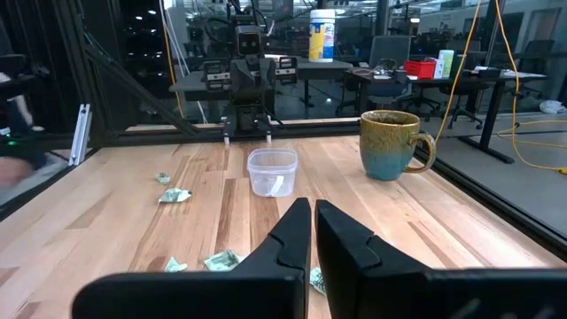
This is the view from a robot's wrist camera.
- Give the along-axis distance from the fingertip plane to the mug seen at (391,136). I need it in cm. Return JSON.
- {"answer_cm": 36.3}
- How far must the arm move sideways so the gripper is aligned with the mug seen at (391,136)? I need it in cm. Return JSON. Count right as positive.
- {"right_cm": 15.9}
